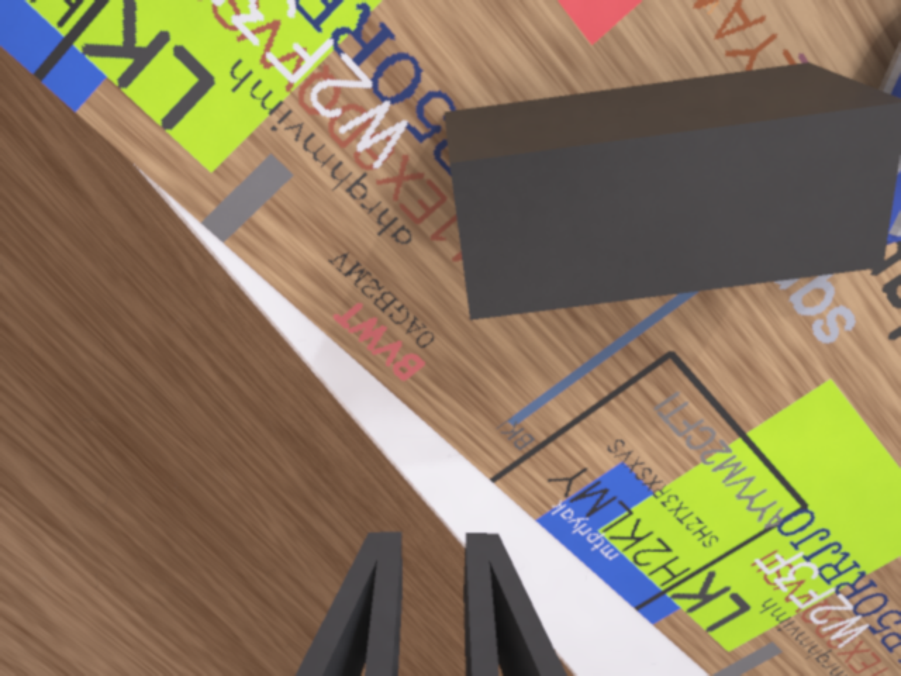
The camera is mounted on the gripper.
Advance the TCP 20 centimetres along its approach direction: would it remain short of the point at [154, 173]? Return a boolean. False
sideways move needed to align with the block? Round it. 5 centimetres to the right
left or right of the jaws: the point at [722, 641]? Right
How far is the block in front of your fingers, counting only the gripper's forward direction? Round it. 8 centimetres
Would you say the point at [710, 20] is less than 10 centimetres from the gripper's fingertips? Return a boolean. False
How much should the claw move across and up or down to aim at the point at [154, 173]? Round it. 8 centimetres to the left; 1 centimetre up
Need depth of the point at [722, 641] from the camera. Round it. 31 centimetres
